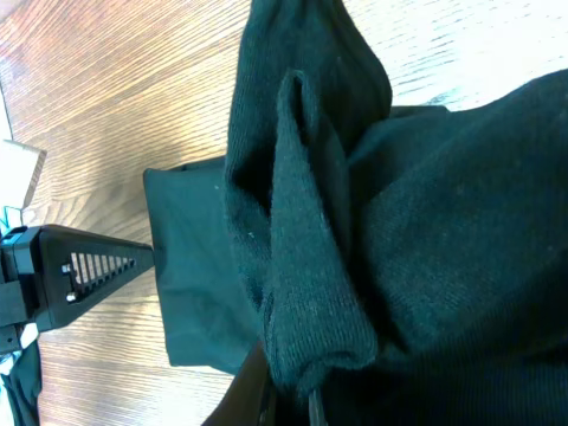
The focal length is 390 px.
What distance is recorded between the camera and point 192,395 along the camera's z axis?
1.215 feet

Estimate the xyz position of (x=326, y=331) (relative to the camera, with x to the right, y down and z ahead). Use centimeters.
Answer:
(0.8, 2.4, 7.6)

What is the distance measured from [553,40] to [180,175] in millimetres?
272

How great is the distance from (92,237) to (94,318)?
8.29 inches

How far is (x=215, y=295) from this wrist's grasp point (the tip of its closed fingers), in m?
0.231

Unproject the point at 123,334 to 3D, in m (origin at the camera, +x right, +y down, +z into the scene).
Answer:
(-0.174, 0.132, 0.419)

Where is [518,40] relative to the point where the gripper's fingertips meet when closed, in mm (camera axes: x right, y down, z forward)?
(130, -131, 115)

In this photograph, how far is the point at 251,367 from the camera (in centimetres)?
7.2

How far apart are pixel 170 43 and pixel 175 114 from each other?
0.212 ft

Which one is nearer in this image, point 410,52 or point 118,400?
point 410,52

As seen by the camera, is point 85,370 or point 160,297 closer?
point 160,297

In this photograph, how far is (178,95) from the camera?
35.0 cm

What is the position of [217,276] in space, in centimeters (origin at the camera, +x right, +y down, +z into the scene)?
(-5.4, 5.2, 31.6)

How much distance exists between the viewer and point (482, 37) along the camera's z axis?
21.9cm

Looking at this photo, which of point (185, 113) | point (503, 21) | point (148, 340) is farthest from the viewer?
point (148, 340)

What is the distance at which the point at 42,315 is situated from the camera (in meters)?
0.256

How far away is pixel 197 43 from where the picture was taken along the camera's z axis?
0.334 metres

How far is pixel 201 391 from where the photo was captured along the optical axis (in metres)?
0.363

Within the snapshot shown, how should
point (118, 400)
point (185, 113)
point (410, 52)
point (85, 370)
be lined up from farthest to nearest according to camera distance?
1. point (85, 370)
2. point (118, 400)
3. point (185, 113)
4. point (410, 52)

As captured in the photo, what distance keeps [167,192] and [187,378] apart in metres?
0.181

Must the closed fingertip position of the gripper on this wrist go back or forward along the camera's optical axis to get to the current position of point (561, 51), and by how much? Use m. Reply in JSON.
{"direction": "forward", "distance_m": 0.106}

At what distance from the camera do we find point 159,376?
39.4 centimetres

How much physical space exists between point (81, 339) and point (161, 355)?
14.3 centimetres

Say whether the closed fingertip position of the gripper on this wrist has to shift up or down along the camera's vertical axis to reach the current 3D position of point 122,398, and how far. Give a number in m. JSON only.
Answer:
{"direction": "down", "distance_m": 0.172}

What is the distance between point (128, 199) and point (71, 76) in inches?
6.58

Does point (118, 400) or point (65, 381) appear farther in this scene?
point (65, 381)

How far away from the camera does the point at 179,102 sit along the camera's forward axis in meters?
0.350
